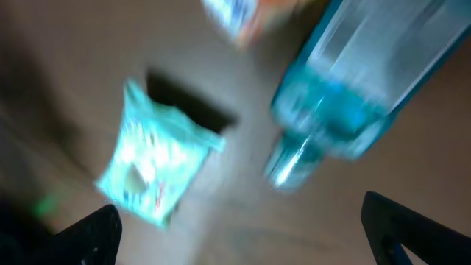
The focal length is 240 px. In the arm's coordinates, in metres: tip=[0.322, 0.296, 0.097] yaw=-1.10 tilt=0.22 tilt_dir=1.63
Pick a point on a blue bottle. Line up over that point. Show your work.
Blue bottle: at (353, 87)
Spot straight below the gripper: (261, 131)
Gap right in the image ≈ 0.054 m
Gap up in the image ≈ 0.043 m
Image right, in the arm's axes = (cos(yaw), sin(yaw)) = (cos(-1.10), sin(-1.10)) = (0.454, -0.891)
Image up, in the arm's axes = (-sin(yaw), cos(yaw)) = (0.891, 0.454)
Move = gap right × image right + gap up × image up = 0.054 × (0.454, -0.891) + 0.043 × (0.891, 0.454) = (0.063, -0.029) m
Goal = tip + move = (0.322, 0.296) + (0.063, -0.029) = (0.385, 0.267) m
Distance to move = √(0.063² + (-0.029)²) = 0.069 m
Already lined up (within 0.02 m)? 0.069 ≥ 0.02, so no
